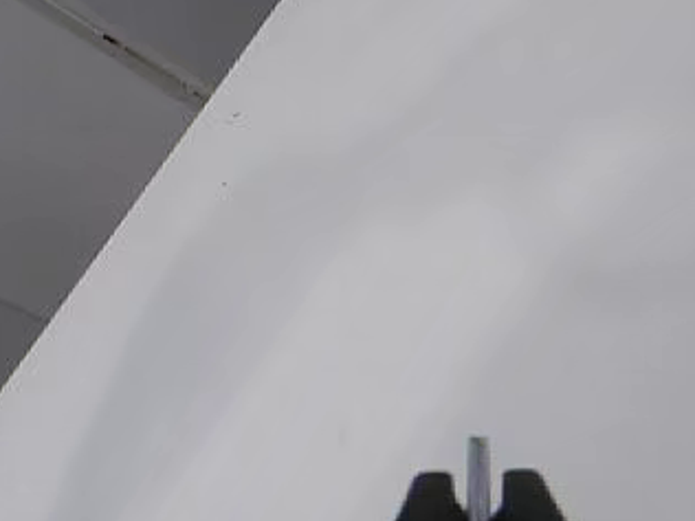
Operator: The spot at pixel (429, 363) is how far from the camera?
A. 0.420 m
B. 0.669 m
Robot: A
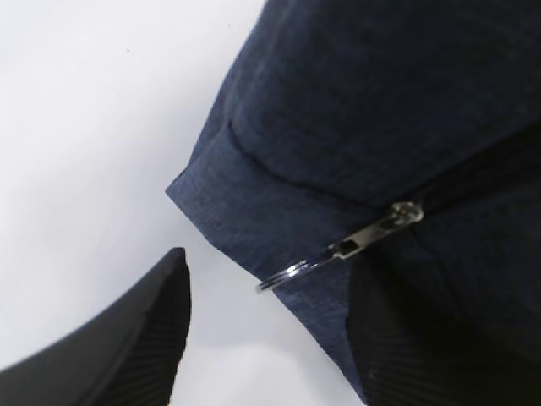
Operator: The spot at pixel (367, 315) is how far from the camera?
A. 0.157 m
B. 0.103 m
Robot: B
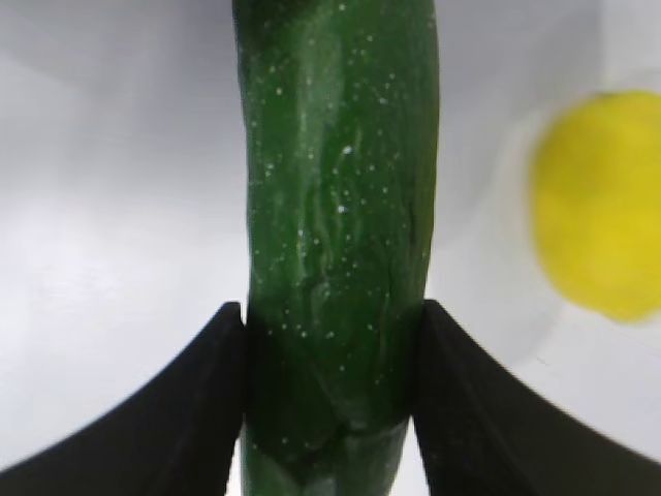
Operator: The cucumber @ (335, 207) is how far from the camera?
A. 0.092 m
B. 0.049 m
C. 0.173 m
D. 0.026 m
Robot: A
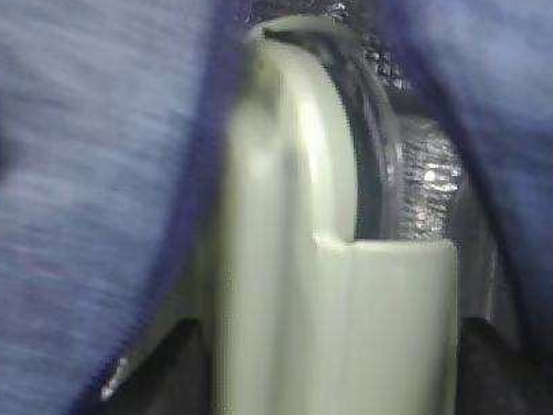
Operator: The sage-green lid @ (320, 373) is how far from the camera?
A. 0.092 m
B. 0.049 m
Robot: A
